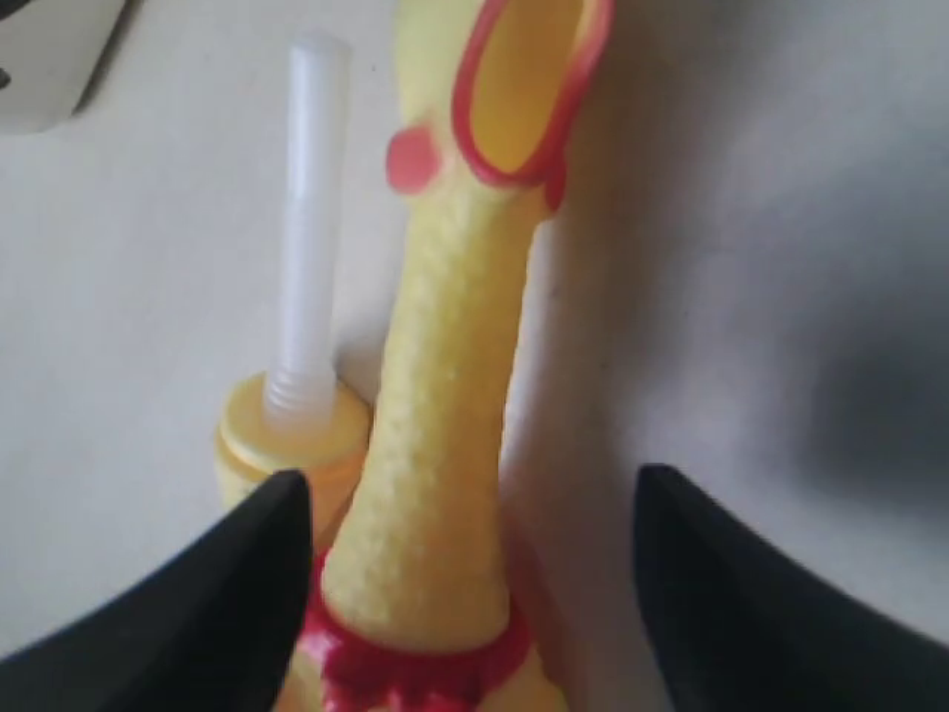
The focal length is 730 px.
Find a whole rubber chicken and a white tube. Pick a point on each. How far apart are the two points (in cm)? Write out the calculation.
Whole rubber chicken: pixel (417, 629), depth ≈ 13.2 cm
White tube: pixel (301, 378), depth ≈ 17.9 cm
Difference in the image plane ≈ 5.2 cm
Depth difference = 17.9 − 13.2 = 4.7 cm
Straight-line distance = √(difference in the image plane² + depth difference²) = √(5.2² + 4.7²) = 7.0 cm
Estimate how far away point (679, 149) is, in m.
0.133
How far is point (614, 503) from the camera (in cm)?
15.6
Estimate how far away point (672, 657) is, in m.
0.103
